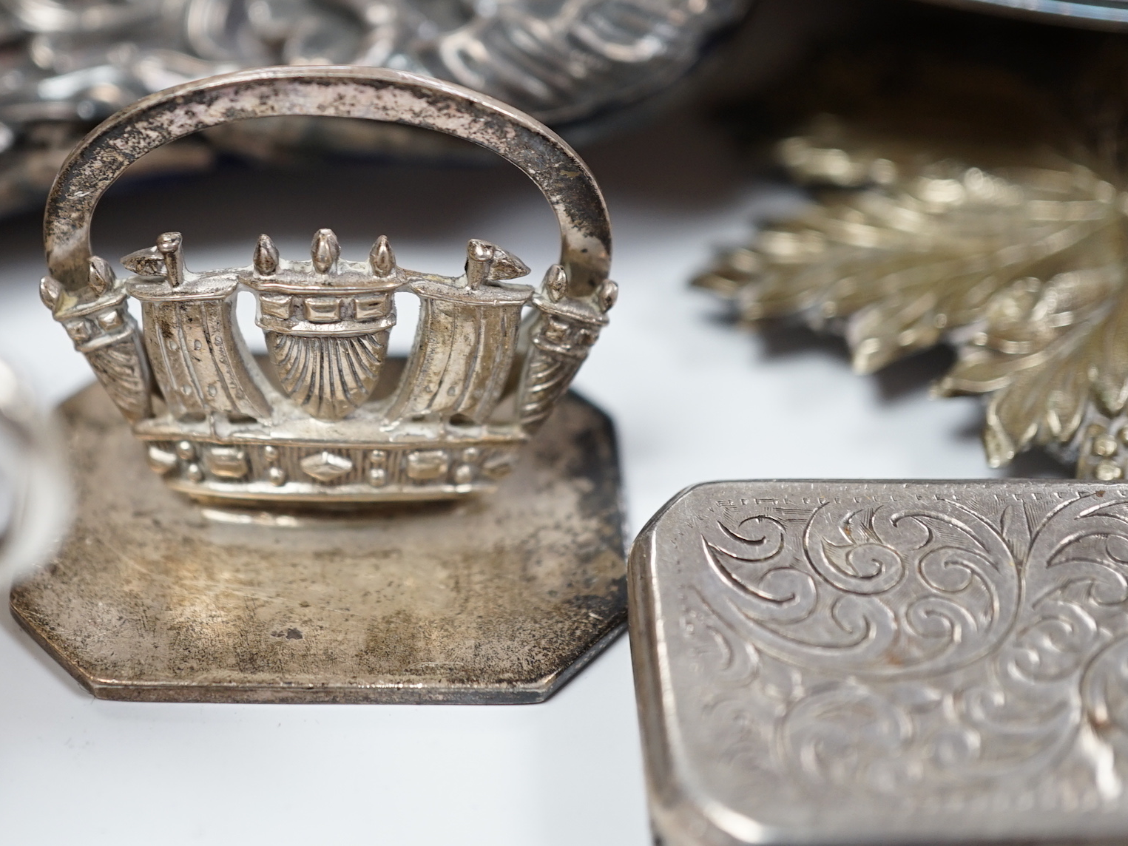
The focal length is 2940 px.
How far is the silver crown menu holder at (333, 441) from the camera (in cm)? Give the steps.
Endpoints: (318, 65), (318, 702)
True size: about 4.0 cm
Size in pixels = 702 - 65 = 637 px
Distance from the camera = focal length * true size / size in pixels = 2940 * 4.0 / 637 = 18.5 cm
